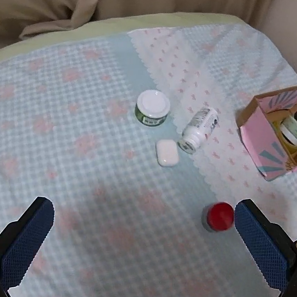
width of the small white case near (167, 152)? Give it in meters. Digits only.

0.046

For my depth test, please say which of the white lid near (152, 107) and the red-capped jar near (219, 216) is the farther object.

white lid

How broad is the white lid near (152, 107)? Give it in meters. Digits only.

0.072

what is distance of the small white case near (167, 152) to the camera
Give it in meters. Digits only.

0.444

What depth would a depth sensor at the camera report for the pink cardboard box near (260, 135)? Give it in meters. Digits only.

0.428

